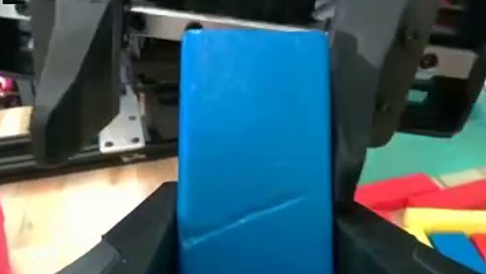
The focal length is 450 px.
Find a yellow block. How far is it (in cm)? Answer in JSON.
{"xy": [429, 221], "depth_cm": 37.7}
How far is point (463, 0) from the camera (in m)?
0.15
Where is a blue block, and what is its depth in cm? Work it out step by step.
Location: (256, 217)
Opposite edges: (178, 187), (330, 189)
Size in the image = √((330 - 178)² + (189 - 187)²) = 152 px
True size ≈ 2.9 cm
Distance = focal length × true size / size in the image = 450 × 2.9 / 152 = 8.6 cm
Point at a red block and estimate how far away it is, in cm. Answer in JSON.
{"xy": [384, 195], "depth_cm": 41.8}
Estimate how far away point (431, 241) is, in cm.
37.1
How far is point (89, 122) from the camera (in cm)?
10.9
